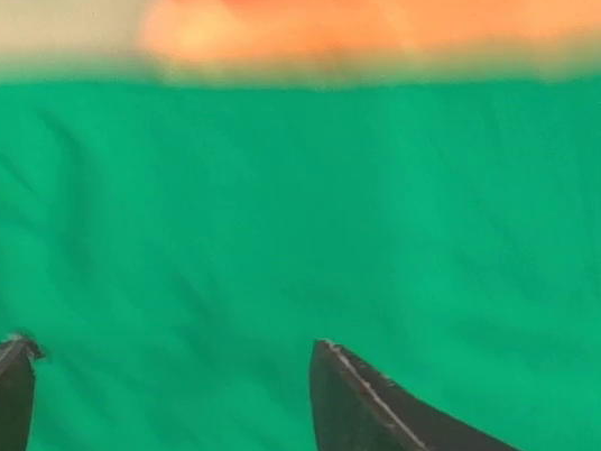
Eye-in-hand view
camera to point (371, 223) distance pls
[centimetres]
36.8 centimetres
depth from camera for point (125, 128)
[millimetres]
399 millimetres
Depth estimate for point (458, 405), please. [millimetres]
350 millimetres
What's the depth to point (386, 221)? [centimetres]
36.6 centimetres
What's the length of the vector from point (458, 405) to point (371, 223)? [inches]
3.7 inches
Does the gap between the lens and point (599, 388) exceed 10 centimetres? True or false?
true
